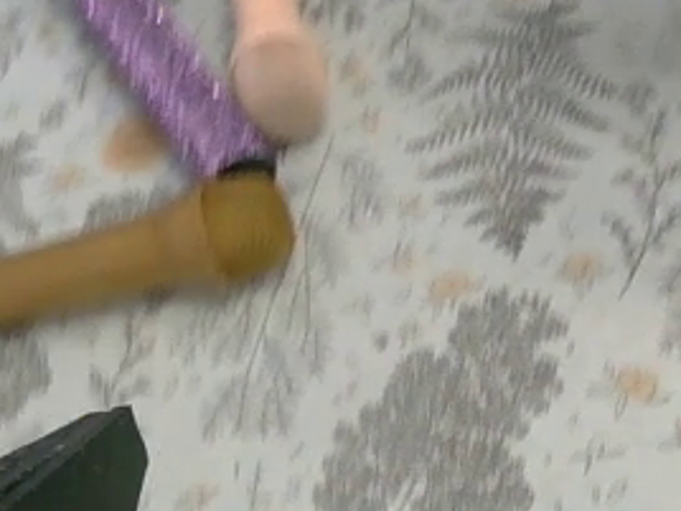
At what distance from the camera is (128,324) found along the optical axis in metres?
0.528

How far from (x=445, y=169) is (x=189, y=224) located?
124 millimetres

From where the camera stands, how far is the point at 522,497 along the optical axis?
1.375ft

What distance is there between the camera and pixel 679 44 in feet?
1.714

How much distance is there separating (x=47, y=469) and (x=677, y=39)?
1.527ft

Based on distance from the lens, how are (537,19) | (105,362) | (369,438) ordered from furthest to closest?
(537,19)
(105,362)
(369,438)

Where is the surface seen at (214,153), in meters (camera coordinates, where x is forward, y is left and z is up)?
(0.525, 0.057, 0.047)

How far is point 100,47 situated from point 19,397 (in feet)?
0.734

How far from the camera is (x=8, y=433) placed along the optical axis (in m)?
0.514

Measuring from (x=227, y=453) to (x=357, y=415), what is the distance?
5.8 centimetres

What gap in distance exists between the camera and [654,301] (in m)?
0.449

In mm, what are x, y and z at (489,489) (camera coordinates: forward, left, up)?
(425, -59, -93)

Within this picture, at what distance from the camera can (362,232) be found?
0.517m

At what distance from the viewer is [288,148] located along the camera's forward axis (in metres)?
0.560

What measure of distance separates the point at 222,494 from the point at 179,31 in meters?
0.256

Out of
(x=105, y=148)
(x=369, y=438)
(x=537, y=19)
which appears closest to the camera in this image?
(x=369, y=438)

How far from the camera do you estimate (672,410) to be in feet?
1.376

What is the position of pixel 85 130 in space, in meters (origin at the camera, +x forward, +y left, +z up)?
(0.613, 0.136, 0.066)

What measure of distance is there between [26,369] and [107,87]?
6.92 inches

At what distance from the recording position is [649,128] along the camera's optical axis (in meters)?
0.499

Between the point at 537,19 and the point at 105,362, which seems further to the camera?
the point at 537,19

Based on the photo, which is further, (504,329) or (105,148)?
(105,148)
